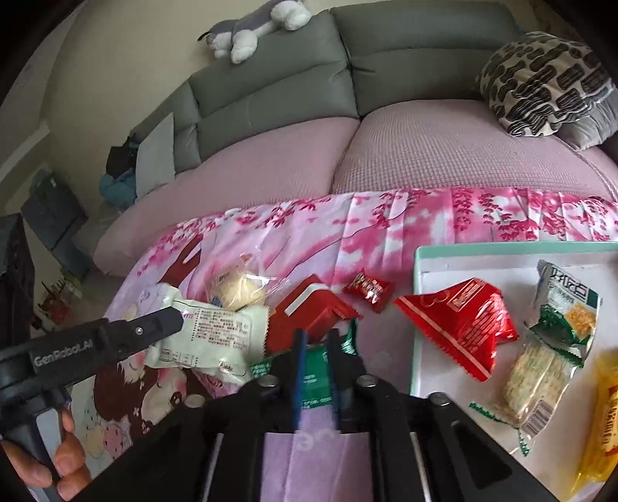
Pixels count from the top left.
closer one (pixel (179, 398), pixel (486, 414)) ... pixel (486, 414)
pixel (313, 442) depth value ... 13.5 cm
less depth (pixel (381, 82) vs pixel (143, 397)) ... pixel (143, 397)
